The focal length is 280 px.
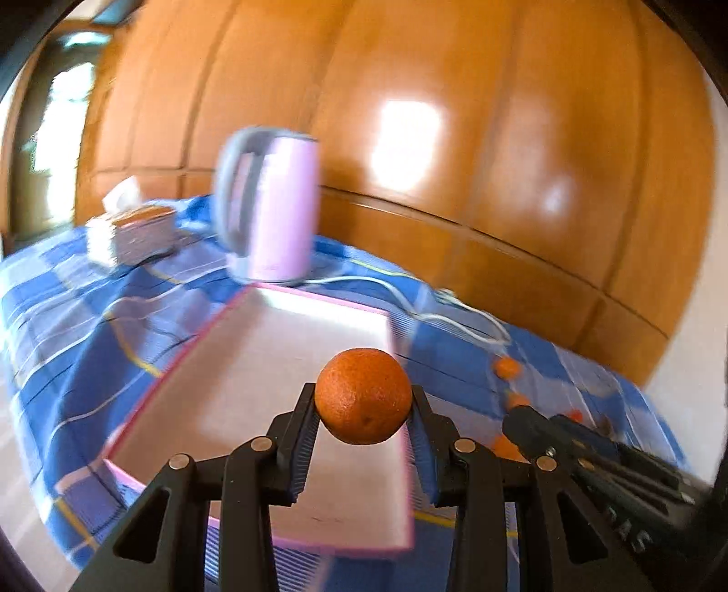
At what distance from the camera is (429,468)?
7.4cm

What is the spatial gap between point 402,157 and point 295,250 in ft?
0.970

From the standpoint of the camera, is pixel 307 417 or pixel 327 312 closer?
pixel 307 417

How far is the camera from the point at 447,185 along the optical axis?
498 millimetres

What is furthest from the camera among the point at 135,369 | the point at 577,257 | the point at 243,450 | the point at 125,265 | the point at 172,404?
the point at 577,257

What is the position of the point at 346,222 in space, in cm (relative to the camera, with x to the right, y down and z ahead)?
(-3.3, -20.4, 57.8)

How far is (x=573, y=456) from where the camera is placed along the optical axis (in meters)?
0.081

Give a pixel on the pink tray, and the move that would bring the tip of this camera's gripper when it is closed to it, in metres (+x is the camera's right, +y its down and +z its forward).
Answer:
(273, 364), offset (-0.089, 0.013, 0.141)

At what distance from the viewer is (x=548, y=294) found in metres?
0.526

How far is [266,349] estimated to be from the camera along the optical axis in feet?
0.949

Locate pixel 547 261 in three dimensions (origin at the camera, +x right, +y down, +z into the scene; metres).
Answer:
(0.400, -0.121, 0.501)

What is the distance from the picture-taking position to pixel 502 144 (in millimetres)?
432

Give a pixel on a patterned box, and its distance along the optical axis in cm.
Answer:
(132, 232), 34.4 cm

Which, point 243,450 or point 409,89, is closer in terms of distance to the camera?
point 243,450

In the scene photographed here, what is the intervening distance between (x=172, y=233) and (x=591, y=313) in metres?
0.950

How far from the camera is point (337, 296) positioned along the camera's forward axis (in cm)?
43.7

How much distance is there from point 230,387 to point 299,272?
25.7cm

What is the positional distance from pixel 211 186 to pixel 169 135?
0.920 ft

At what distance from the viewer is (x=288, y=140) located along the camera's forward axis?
328 millimetres

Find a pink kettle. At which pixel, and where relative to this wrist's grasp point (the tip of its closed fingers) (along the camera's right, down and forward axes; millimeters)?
(268, 207), offset (-133, -191, 231)
